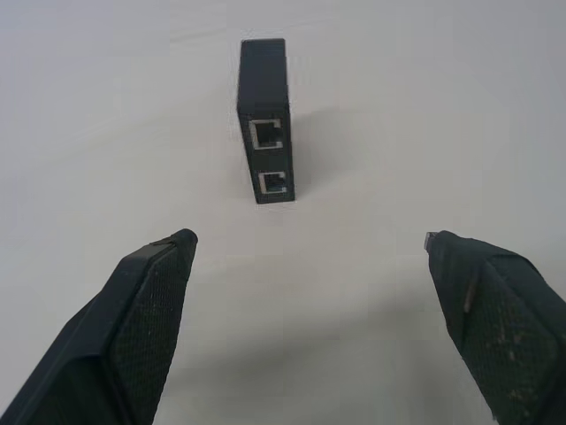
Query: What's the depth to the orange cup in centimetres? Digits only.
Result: no orange cup in view
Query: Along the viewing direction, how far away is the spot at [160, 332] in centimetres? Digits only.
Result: 7.4
